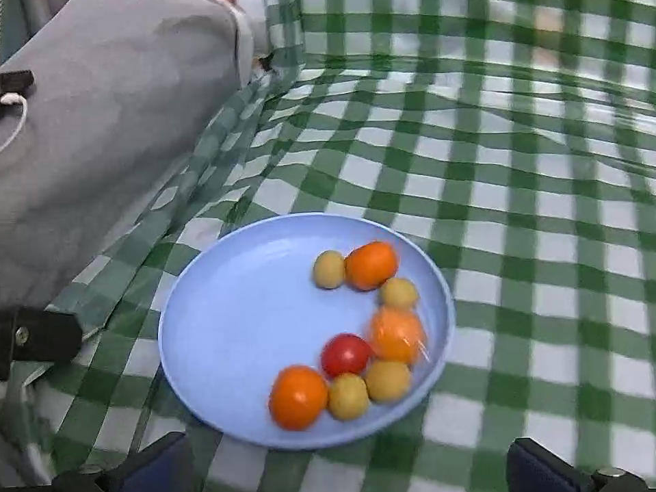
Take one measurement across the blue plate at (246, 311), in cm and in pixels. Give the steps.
Physical size ≈ 19.6 cm
Edge pixels: (159, 331), (452, 331)
Size in the image = 452 - 159 = 293 px
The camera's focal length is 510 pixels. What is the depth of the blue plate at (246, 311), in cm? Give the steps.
Depth = focal length * physical size / size in the image = 510 * 19.6 / 293 = 34.1 cm
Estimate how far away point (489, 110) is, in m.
0.524
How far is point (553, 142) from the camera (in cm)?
48.5
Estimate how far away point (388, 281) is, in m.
0.359
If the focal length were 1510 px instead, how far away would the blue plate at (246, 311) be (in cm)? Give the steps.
Depth = focal length * physical size / size in the image = 1510 * 19.6 / 293 = 101.0 cm
